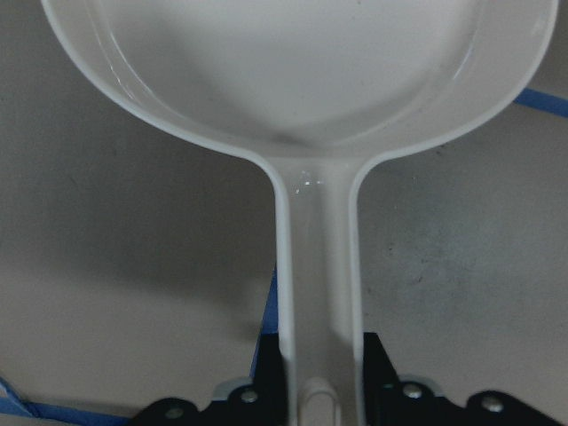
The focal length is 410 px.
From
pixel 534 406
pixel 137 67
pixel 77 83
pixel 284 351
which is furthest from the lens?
pixel 534 406

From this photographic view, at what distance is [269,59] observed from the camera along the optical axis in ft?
0.67

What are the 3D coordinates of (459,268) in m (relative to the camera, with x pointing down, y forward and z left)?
(0.032, 0.246, -0.104)

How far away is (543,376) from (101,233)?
0.927 feet

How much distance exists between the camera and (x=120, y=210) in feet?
0.73

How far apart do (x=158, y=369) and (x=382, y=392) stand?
161 millimetres

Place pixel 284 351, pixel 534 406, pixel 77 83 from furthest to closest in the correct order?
pixel 534 406, pixel 77 83, pixel 284 351

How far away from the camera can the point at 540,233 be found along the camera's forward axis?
0.25 metres

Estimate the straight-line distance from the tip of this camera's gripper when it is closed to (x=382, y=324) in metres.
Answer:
0.10

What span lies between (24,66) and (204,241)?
12.9 centimetres

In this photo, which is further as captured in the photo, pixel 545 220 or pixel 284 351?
pixel 545 220

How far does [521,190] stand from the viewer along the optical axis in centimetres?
24.5

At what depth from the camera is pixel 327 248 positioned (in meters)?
0.15

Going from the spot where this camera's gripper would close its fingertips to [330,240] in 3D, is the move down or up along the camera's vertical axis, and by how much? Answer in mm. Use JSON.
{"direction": "up", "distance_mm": 48}

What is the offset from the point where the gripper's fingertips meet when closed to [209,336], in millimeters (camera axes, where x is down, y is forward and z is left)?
(13, 76, 56)

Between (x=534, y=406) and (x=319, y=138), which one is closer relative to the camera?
(x=319, y=138)

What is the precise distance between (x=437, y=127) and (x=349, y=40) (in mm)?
72

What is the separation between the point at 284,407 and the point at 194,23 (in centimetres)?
17.1

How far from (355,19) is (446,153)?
9.1cm

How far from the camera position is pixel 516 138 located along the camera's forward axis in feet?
0.79

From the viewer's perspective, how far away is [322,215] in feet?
0.50

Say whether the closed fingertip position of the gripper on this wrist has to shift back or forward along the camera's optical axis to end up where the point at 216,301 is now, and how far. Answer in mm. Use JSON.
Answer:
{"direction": "forward", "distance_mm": 74}

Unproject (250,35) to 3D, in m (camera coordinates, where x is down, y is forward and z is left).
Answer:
(-0.087, 0.201, 0.017)

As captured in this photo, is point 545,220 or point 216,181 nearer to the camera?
point 216,181

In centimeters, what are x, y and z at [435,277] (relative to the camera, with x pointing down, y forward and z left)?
(3.7, 24.6, -8.9)

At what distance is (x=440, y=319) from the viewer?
249 millimetres

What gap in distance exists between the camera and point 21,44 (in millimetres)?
209
